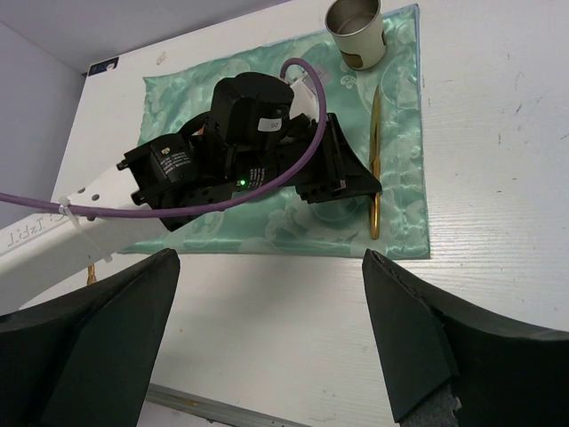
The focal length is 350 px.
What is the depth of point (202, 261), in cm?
57.0
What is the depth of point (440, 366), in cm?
7.8
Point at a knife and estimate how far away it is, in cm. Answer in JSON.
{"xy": [374, 133], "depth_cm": 49.2}
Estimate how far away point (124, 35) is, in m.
0.80
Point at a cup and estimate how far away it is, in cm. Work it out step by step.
Position in the image: (355, 32)
Edges: (333, 37), (383, 30)
Size in the image = sqrt((383 - 333)^2 + (37 - 30)^2) = 50 px
Physical size ≈ 7.1 cm
Depth = focal length * physical size / size in the image = 350 * 7.1 / 50 = 49.7 cm
